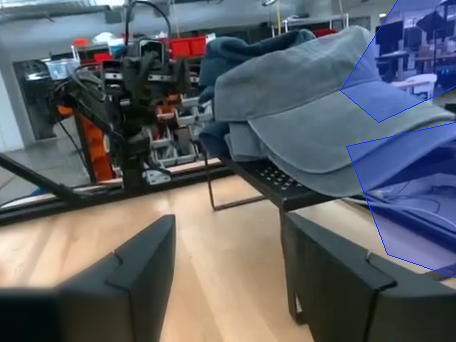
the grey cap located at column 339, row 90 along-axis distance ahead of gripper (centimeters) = 20.1
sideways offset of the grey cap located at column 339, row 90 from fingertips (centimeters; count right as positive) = +12.2
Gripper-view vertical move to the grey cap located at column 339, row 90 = up
